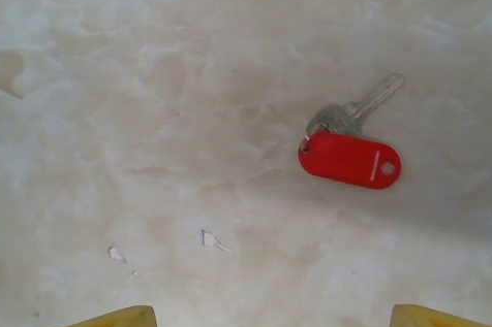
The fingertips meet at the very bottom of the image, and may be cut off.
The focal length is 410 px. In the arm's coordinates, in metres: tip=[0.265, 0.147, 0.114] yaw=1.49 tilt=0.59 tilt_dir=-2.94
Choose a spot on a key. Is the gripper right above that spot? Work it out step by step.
Key: pixel (350, 157)
Spot straight below the gripper: (310, 268)
Error right in the picture ≈ 0.021 m
Error up in the picture ≈ 0.052 m
Picture right, in the arm's axes = (cos(yaw), sin(yaw)) = (cos(1.49), sin(1.49)) = (0.081, 0.997)
Picture up, in the arm's axes = (-sin(yaw), cos(yaw)) = (-0.997, 0.081)
Move = error right × picture right + error up × picture up = 0.021 × (0.081, 0.997) + 0.052 × (-0.997, 0.081) = (-0.050, 0.025) m
Goal = tip + move = (0.265, 0.147) + (-0.050, 0.025) = (0.215, 0.172) m
Distance to move = √((-0.050)² + 0.025²) = 0.056 m
Lined up (within 0.02 m)? 0.056 ≥ 0.02, so no
